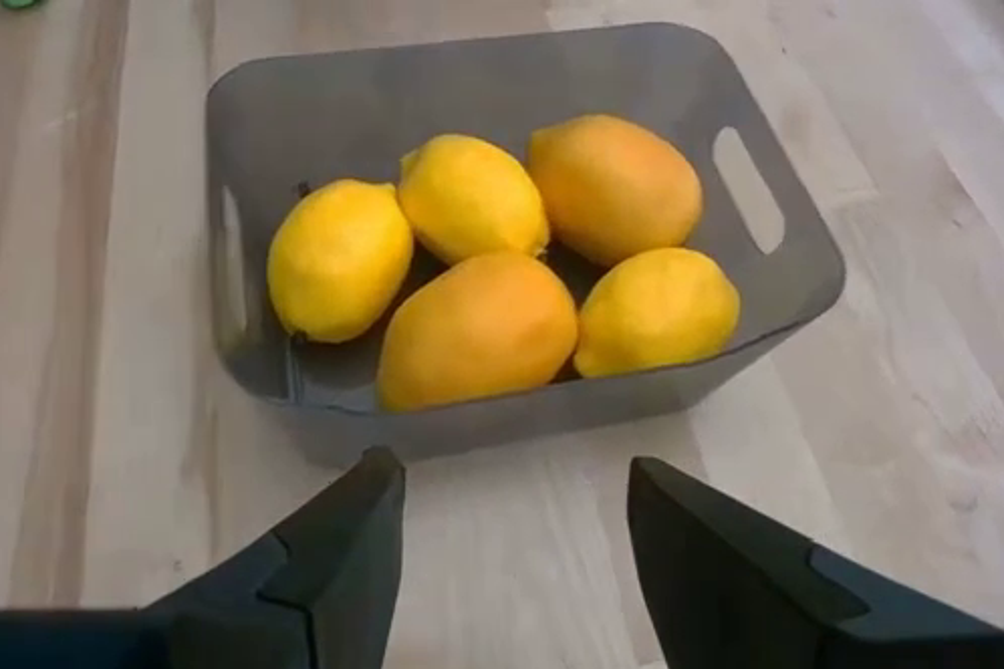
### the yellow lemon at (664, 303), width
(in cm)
Maybe 4.2 cm.

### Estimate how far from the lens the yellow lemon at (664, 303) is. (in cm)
That's 22.8 cm.

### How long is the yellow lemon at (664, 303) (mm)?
61 mm.

